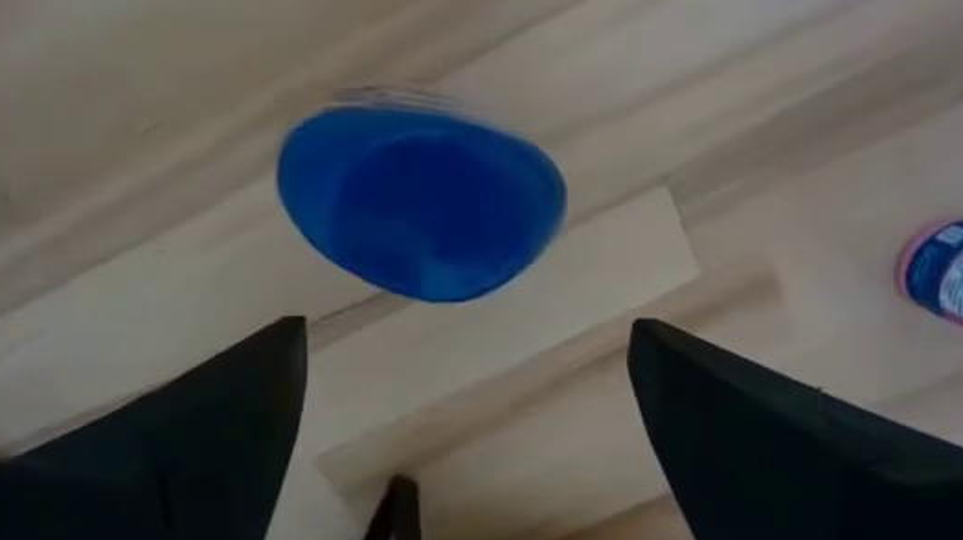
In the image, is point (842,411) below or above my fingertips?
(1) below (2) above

(1)

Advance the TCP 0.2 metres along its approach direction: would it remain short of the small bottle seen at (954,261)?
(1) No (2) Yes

(1)

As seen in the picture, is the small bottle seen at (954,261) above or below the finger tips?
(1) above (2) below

(1)

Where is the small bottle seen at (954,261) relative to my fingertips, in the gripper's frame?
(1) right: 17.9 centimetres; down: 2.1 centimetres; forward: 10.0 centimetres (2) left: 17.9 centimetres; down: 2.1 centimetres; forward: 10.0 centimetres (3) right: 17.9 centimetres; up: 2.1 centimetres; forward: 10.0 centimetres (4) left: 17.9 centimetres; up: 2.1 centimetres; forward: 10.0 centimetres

(1)

